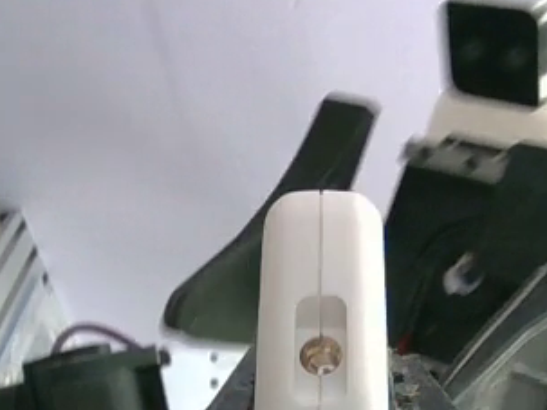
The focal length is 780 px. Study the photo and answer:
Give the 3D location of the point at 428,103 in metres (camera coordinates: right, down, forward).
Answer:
(0.153, -0.098, 0.762)

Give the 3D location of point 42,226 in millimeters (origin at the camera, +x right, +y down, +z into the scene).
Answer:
(-223, 23, 786)

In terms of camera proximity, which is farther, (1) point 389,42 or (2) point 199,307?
(1) point 389,42

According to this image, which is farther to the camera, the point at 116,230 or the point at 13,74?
the point at 116,230

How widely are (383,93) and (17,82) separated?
334 mm

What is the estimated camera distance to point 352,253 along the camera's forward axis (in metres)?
0.10

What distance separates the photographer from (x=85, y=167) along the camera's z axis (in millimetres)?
765

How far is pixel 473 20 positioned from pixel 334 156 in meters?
0.07

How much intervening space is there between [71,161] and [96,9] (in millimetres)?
143

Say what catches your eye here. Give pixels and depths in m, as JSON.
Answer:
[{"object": "remote", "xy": [320, 360], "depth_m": 0.094}]

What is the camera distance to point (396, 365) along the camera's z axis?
0.13 meters

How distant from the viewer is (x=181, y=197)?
2.567 ft

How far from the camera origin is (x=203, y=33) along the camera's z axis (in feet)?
2.38

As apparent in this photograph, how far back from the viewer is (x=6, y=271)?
71.7cm

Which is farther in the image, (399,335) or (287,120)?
(287,120)

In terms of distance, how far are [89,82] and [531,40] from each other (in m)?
0.53

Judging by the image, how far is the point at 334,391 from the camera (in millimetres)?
92

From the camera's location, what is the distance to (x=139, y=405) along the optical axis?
19.08 inches
